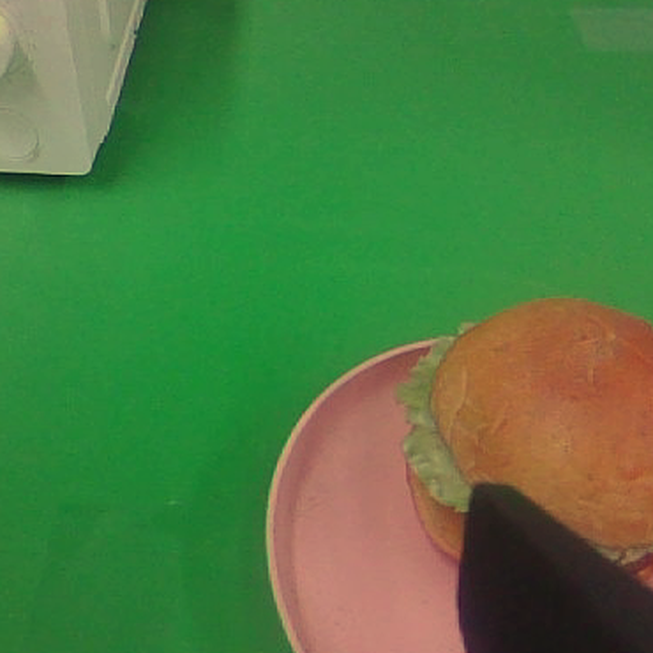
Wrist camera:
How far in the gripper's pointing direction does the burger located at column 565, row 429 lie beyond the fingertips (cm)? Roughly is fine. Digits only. 16
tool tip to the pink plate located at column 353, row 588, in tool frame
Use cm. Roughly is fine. right 6; down 16; forward 20
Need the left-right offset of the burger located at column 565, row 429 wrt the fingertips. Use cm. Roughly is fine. right 12
